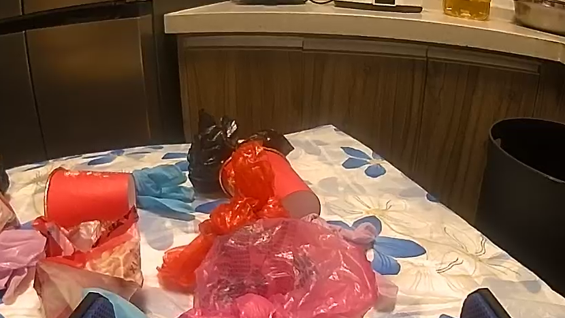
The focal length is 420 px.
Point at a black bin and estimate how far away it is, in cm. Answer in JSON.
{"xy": [561, 201], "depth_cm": 35.6}
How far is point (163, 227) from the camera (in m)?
0.403
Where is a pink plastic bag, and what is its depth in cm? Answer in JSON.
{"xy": [278, 284], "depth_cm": 24.7}
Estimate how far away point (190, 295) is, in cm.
32.0
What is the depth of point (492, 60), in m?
0.895
